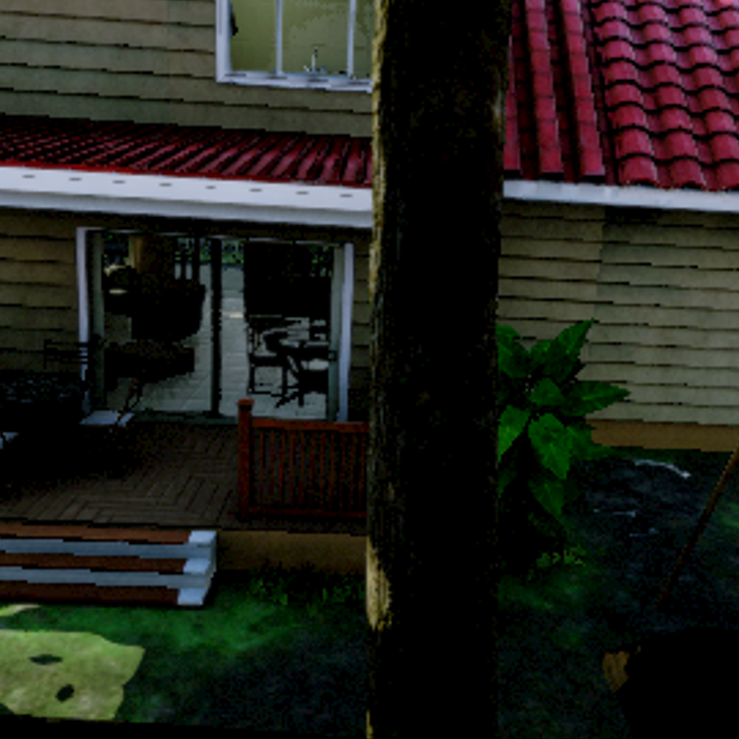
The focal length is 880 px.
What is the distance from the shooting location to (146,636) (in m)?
6.18

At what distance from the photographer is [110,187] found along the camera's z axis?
252 inches

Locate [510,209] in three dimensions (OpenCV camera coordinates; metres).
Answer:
(1.72, -1.93, 10.63)

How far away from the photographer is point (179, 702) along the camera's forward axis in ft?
17.8

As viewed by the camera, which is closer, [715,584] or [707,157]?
[715,584]

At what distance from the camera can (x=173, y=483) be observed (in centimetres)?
814

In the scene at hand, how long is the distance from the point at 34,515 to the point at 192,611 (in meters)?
1.70

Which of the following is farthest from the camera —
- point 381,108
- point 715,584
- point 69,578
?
point 715,584

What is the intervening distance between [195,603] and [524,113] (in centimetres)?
714

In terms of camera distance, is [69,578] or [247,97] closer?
[69,578]

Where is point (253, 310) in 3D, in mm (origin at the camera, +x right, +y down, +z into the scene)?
(-2322, -1166, 17821)

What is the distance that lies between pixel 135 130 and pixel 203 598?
15.6ft

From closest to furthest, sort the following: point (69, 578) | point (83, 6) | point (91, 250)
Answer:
point (69, 578) < point (83, 6) < point (91, 250)

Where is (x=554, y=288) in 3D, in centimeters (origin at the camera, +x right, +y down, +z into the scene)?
(231, -99, 1084)

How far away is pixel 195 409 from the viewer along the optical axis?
1066 centimetres

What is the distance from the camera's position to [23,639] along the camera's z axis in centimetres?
608

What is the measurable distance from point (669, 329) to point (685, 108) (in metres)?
2.72

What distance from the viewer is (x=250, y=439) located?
284 inches

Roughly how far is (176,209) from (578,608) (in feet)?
14.3

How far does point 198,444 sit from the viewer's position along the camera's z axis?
9295 millimetres

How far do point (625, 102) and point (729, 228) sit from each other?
200cm

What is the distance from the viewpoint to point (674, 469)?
10443 millimetres
